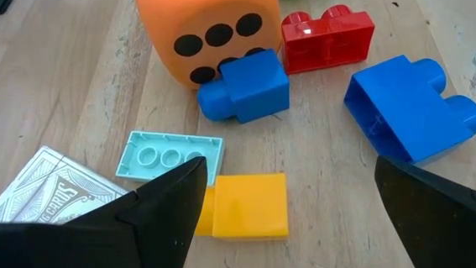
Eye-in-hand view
### Gripper-to-orange die at x=209, y=6 alignment offset, please.
4.0 cm to the left, 6.2 cm up

### need to line up on the red block at x=326, y=41, how much each way
3.3 cm to the right, 4.0 cm up

### By how much, and which way, is the yellow block at x=244, y=203 off to the side of the gripper?
2.0 cm to the left

### How far past the fingertips, in the pointing direction, is the yellow block at x=244, y=203?
~1.8 cm

### How far must the end effector move forward until its tips are level with the orange die at x=209, y=6?
~6.0 cm

